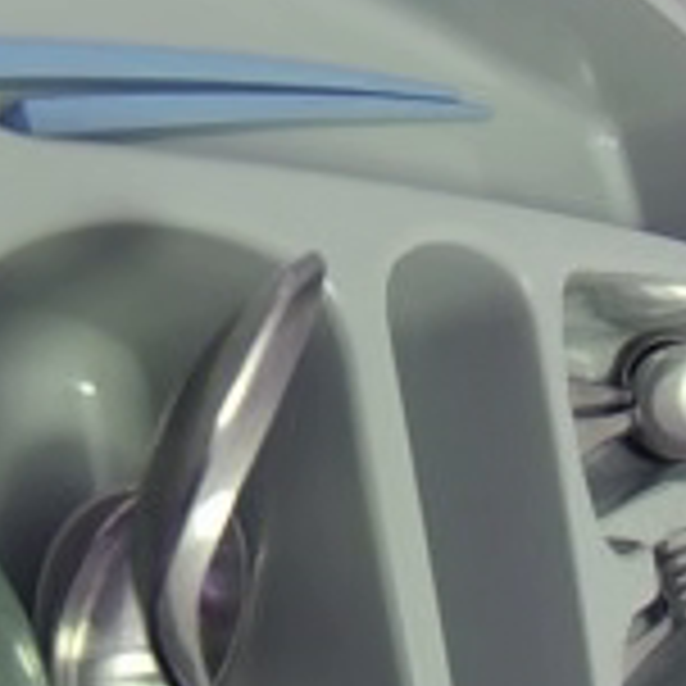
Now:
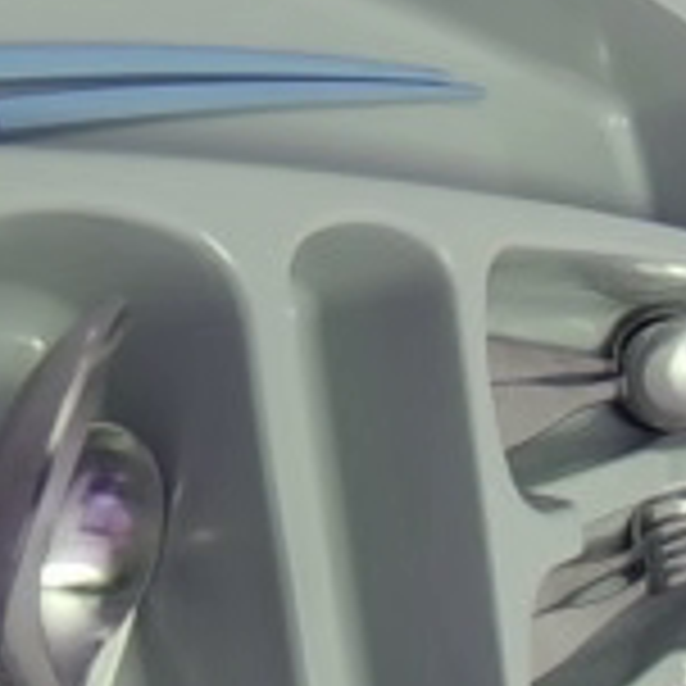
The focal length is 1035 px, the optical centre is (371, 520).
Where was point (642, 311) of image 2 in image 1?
[645, 337]
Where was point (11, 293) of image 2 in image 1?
[51, 316]
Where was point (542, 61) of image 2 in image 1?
[542, 82]
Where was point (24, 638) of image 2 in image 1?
out of view
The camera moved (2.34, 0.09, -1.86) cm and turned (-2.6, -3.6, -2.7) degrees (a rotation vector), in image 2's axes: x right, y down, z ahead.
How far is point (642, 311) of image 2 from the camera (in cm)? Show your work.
Same point in image 1: (645, 337)
Lens distortion: too large to triangulate
Depth by eye ~ 35.3 cm
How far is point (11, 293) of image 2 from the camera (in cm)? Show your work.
Same point in image 1: (51, 316)
Lens distortion: too large to triangulate
Depth by eye ~ 14.6 cm
